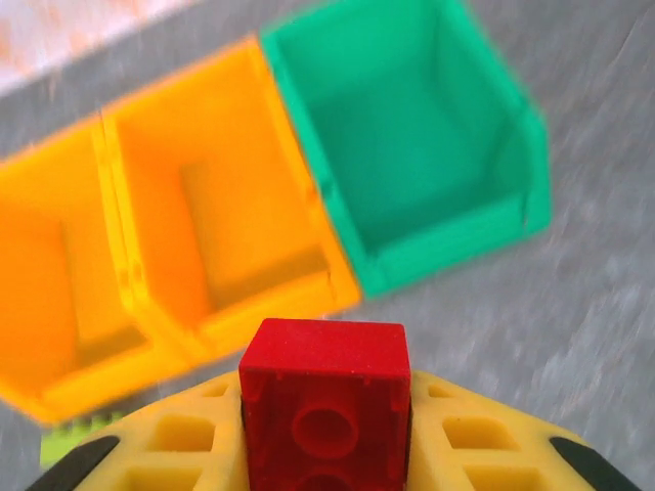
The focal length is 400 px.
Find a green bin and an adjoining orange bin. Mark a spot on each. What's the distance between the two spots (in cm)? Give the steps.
Green bin: pixel (512, 153), depth ≈ 23.2 cm
Adjoining orange bin: pixel (235, 327), depth ≈ 25.3 cm
Gap across the image ≈ 19.6 cm
Depth gap = 25.3 - 23.2 = 2.1 cm
Straight-line distance = sqrt(gap across the image^2 + depth gap^2) = sqrt(19.6^2 + 2.1^2) = 19.7 cm
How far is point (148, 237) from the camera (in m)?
0.25
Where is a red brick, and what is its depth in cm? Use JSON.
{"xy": [325, 404], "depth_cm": 6.9}
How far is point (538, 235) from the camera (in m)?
0.27
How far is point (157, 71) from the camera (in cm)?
38.0
